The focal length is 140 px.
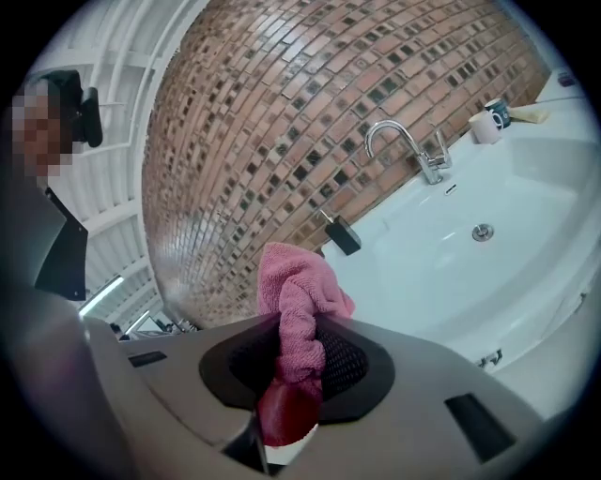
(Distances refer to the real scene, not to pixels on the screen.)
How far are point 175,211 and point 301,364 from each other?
54.94 inches

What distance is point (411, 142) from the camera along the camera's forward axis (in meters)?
0.317

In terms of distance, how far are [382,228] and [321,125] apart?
0.439m

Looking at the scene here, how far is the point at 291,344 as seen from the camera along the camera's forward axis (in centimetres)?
8.3

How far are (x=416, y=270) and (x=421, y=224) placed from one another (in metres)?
0.135

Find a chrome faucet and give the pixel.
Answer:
(431,170)

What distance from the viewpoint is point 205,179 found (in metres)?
0.714

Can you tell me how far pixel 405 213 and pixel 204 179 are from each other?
1.002 m

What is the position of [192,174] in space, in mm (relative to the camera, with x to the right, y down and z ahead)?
(-663, -411, 728)

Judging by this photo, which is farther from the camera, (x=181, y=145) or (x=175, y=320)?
(x=175, y=320)

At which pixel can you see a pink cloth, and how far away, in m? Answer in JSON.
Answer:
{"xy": [299, 301], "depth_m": 0.098}

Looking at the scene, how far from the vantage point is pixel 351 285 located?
0.451 meters

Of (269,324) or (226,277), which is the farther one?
(226,277)

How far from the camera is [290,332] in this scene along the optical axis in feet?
0.283

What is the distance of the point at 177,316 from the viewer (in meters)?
2.380

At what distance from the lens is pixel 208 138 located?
1.933 ft

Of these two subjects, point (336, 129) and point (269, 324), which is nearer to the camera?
point (269, 324)

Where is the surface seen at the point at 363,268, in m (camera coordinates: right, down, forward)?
(0.214, 0.094, 0.438)

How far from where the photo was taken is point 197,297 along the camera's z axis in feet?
5.358

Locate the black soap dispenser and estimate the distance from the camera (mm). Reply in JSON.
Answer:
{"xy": [343, 234], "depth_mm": 493}
